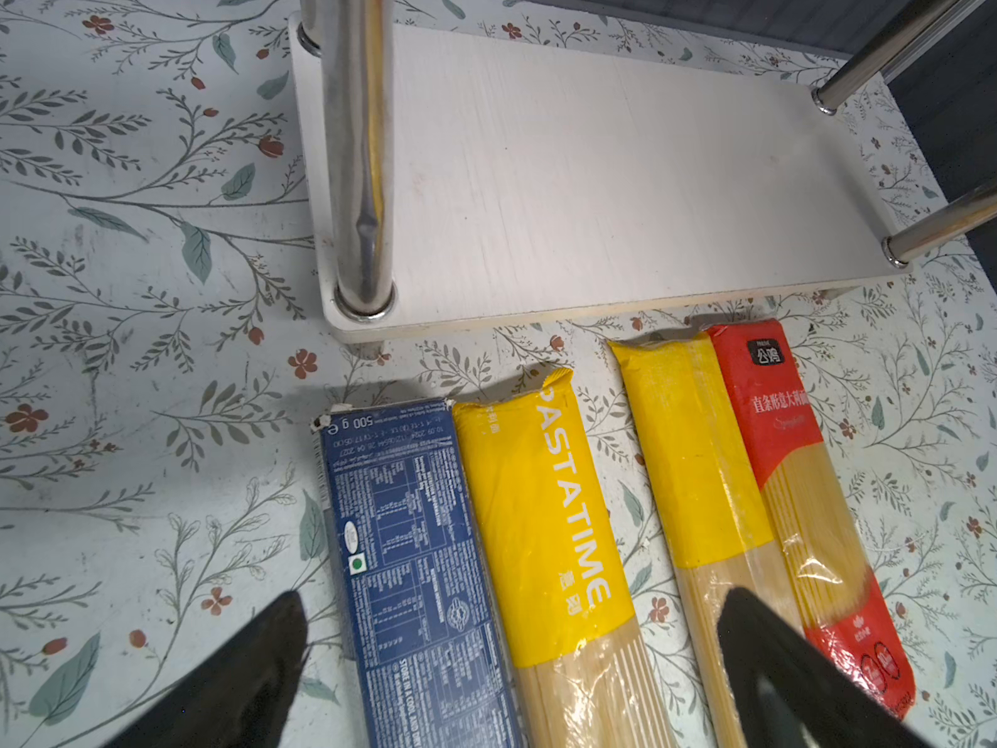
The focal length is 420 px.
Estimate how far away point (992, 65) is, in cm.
57.2
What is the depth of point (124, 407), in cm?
22.6
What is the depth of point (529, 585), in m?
0.241
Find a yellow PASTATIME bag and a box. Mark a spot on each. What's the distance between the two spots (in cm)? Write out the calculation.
Yellow PASTATIME bag: at (560, 584), depth ≈ 24.3 cm
Box: at (414, 573), depth ≈ 21.5 cm
Offset in the image plane ≈ 8.0 cm
Depth offset = 24.3 - 21.5 = 2.8 cm
Distance = √(offset in the image plane² + depth offset²) = √(8.0² + 2.8²) = 8.5 cm
